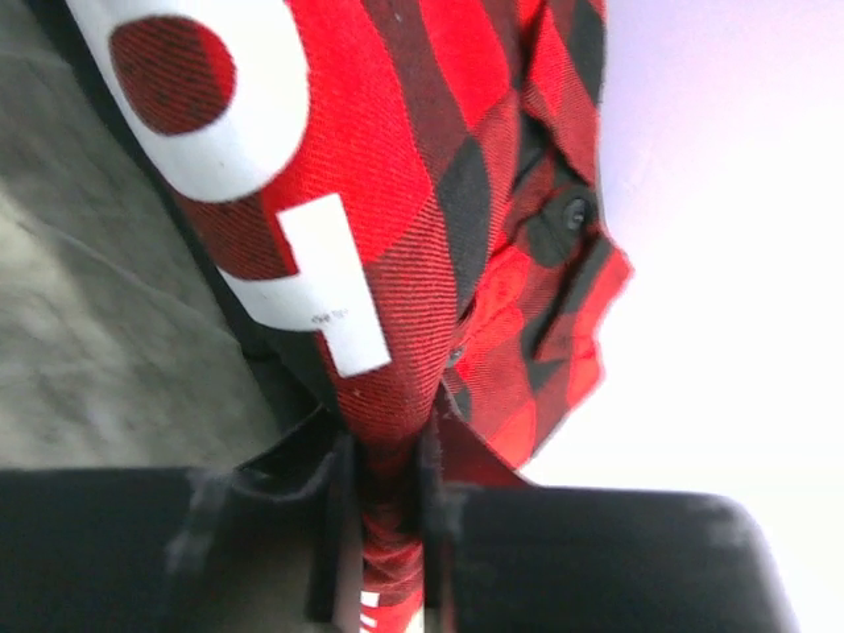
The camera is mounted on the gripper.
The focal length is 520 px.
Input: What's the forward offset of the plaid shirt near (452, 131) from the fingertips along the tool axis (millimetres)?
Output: 26 millimetres.
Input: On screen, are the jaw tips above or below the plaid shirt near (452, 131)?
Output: Below.
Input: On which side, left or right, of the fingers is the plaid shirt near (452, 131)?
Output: Right.
